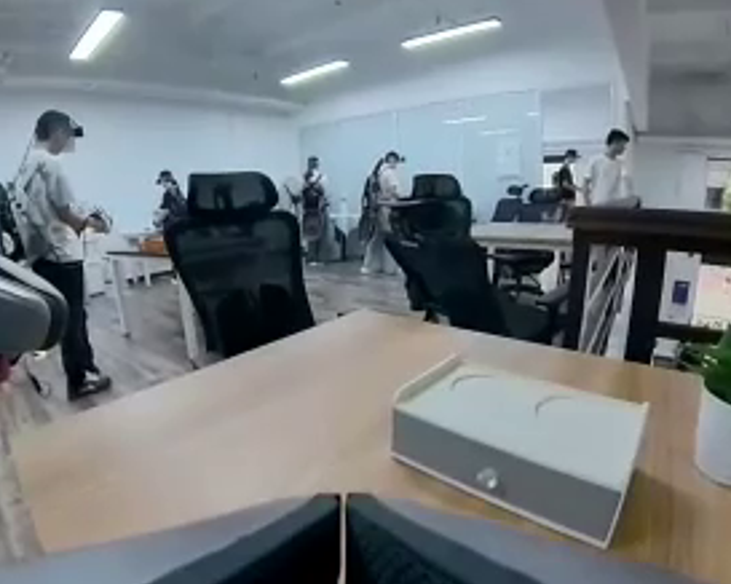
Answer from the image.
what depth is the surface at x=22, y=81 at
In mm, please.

Roughly 3564 mm

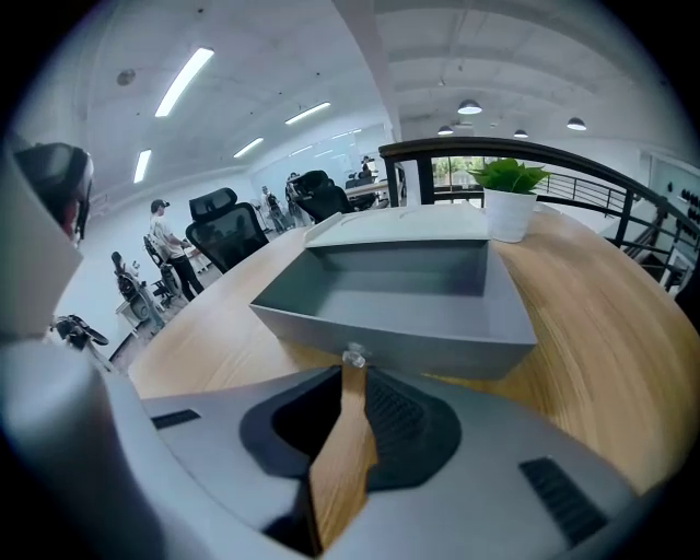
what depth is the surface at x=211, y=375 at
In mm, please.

Roughly 161 mm

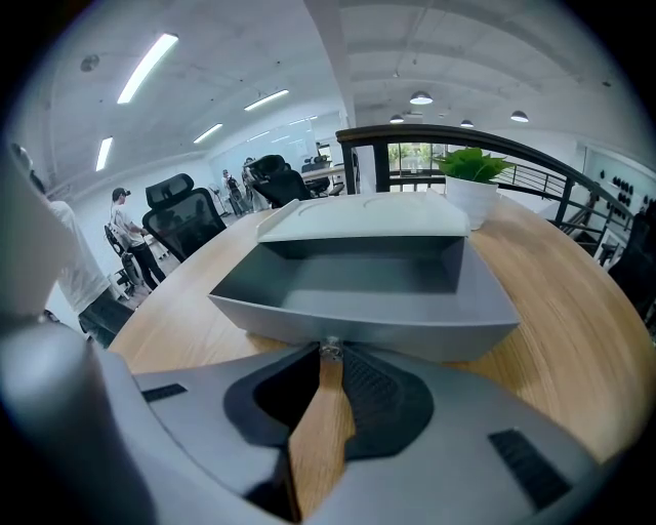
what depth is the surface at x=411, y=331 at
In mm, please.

Roughly 97 mm

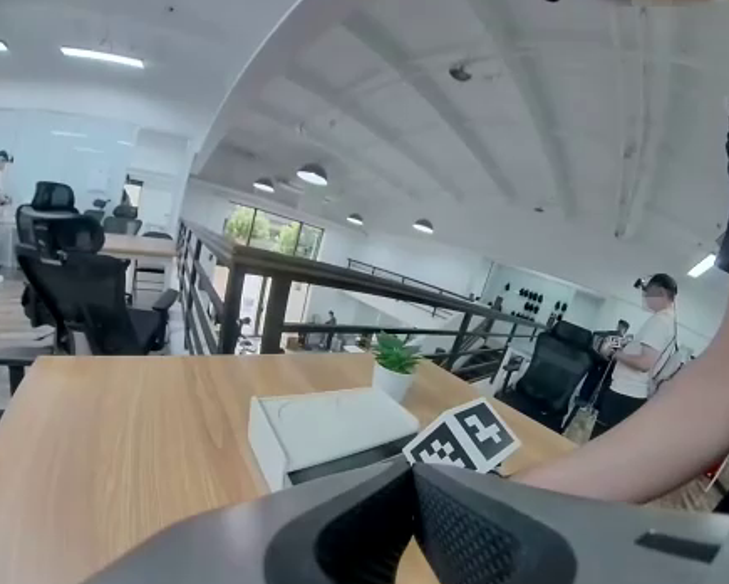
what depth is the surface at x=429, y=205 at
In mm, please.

Roughly 6365 mm

